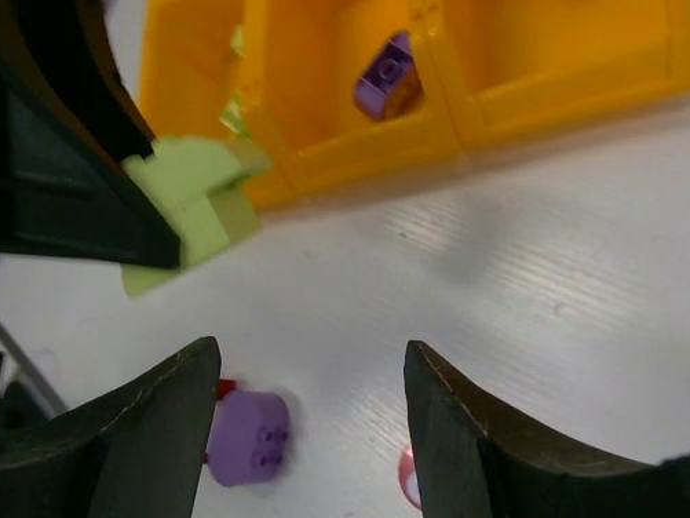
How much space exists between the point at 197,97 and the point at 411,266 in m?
0.250

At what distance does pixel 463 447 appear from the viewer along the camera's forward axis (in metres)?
0.082

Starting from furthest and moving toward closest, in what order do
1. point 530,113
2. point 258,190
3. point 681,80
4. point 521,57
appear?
point 258,190, point 521,57, point 530,113, point 681,80

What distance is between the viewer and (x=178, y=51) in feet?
1.484

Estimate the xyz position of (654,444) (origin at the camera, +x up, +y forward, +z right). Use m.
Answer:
(-0.088, 0.256, 0.147)

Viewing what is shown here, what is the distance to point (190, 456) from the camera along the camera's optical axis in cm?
11.9

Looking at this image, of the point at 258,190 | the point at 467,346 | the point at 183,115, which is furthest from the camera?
the point at 183,115

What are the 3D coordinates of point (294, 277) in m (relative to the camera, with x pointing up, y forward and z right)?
(-0.014, 0.396, -0.038)

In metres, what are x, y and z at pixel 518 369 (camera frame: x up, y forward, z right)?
(-0.061, 0.297, 0.095)

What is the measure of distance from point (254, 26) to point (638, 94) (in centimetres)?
23.6

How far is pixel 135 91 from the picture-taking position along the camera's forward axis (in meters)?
0.568

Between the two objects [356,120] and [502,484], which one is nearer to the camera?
[502,484]

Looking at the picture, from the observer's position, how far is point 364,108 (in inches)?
14.82

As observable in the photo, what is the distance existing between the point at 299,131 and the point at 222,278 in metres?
0.139

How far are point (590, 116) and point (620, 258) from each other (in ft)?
0.277

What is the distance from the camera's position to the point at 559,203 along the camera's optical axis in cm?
30.8

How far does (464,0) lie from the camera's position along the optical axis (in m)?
0.320

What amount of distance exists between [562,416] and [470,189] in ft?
0.469

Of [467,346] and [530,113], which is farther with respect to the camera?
[467,346]

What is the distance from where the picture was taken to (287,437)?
362 millimetres

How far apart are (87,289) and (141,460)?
49.6 cm

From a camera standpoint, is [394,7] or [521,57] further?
[394,7]

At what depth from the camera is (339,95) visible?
41.2 centimetres
